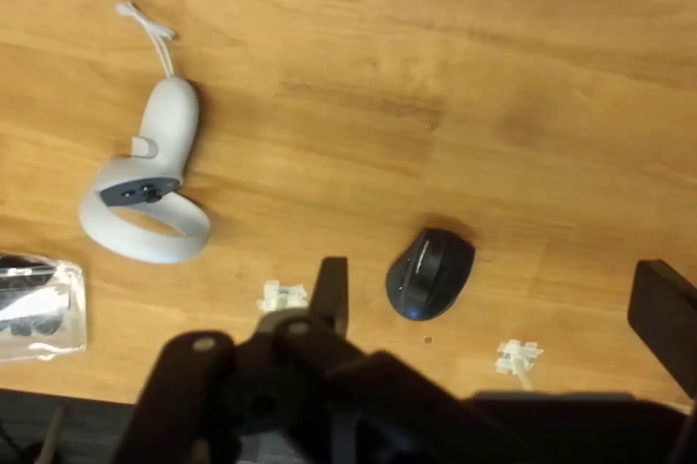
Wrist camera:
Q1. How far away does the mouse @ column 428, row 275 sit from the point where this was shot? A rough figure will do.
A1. 466 millimetres

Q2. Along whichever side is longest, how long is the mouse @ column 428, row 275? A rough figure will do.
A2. 91 millimetres

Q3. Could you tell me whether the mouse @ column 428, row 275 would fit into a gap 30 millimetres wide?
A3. nope

